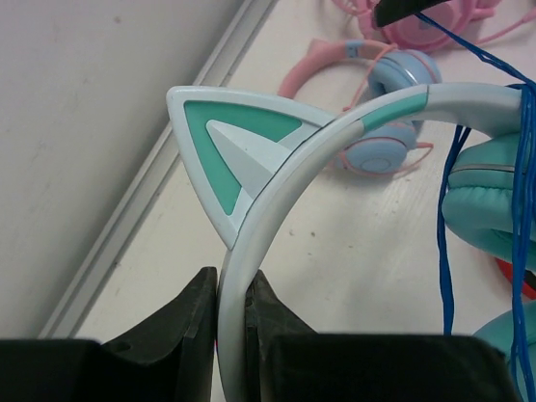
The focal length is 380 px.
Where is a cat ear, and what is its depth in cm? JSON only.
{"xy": [237, 135], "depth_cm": 11.6}
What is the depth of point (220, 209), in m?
0.117
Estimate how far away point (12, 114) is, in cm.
36.9
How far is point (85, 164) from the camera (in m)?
0.479
